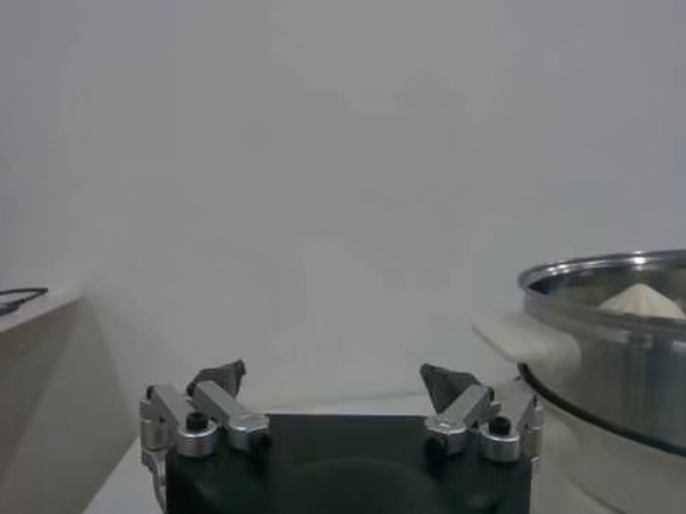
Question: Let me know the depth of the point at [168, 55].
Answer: Estimated at 62.8 centimeters.

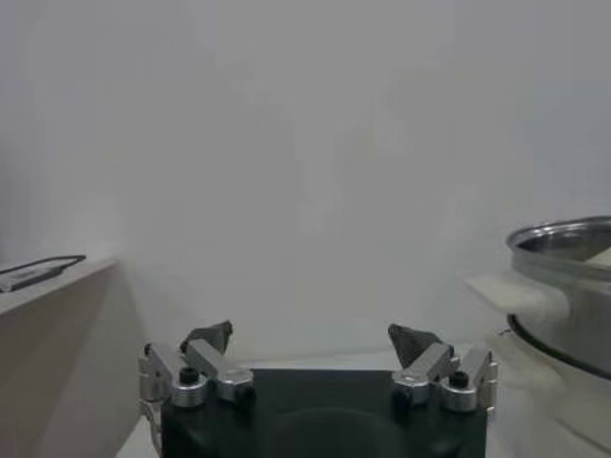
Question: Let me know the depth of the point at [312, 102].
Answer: Estimated at 64.7 centimeters.

